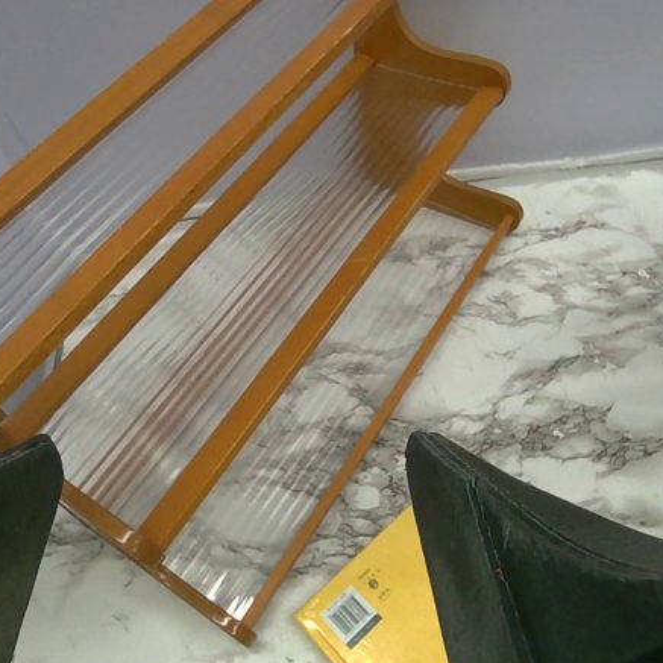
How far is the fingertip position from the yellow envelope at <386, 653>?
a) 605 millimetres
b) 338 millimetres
b)
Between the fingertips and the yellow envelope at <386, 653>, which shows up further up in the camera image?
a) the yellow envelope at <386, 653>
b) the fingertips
b)
